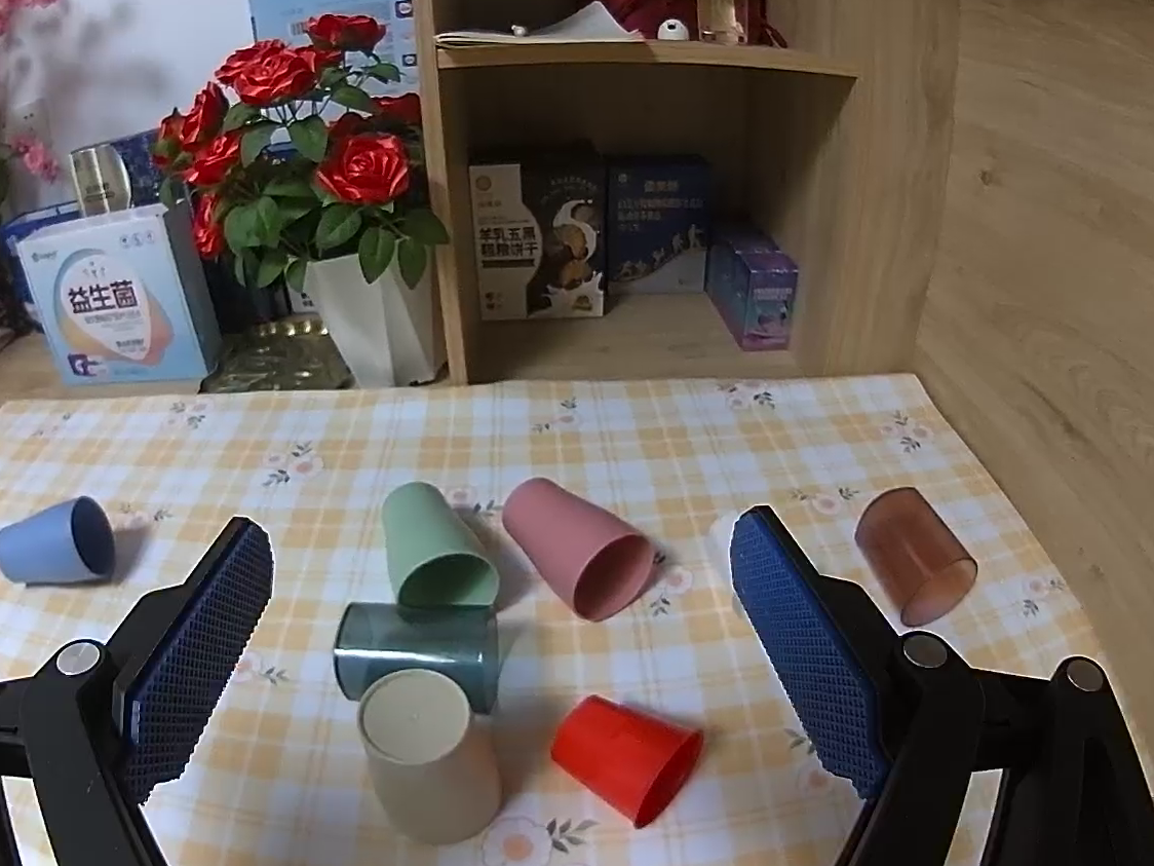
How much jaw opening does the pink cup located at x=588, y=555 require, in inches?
~2.5 in
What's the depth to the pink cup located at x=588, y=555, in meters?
~0.388 m
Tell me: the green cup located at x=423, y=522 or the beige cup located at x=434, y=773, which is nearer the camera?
The beige cup
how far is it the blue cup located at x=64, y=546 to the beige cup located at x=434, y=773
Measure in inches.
~14.5 in
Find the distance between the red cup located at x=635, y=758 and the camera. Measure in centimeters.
~27.0 cm
